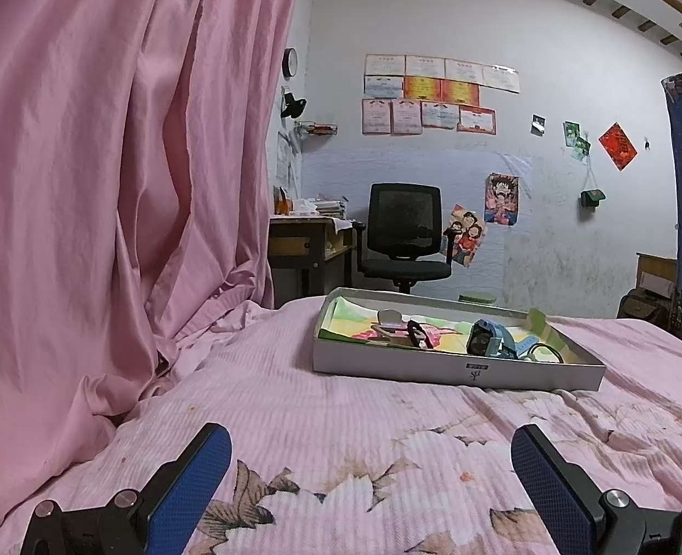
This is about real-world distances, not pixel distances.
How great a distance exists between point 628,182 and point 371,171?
208.9cm

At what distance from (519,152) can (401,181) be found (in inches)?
35.13

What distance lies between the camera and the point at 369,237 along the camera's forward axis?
2.068 meters

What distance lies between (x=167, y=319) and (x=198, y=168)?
41.8cm

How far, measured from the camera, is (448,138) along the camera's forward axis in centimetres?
212.9

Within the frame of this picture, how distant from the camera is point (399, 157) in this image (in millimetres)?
2191

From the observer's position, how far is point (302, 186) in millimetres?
2283

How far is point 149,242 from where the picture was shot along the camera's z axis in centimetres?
55.3

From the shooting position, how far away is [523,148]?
2055 mm

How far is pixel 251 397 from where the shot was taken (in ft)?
0.807

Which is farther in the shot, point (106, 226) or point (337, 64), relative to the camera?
point (337, 64)

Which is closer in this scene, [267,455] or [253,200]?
[267,455]

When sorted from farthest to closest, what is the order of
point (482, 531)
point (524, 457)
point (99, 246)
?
point (99, 246) > point (482, 531) > point (524, 457)

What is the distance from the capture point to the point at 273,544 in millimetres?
110

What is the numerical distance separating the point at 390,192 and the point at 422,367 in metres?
1.887

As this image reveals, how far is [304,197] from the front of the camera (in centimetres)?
228.5

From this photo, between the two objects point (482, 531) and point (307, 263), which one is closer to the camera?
point (482, 531)

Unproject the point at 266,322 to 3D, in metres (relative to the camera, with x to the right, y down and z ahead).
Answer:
(-0.107, 0.062, 0.475)

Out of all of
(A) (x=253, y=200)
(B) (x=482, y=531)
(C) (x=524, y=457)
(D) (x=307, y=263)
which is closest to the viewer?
(C) (x=524, y=457)

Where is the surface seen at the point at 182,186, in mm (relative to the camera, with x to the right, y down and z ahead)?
(-298, -179, 575)

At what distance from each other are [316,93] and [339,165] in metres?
0.602

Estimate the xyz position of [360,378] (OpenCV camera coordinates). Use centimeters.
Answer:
(1.7, 9.4, 30.7)

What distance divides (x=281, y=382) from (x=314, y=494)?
15.1cm
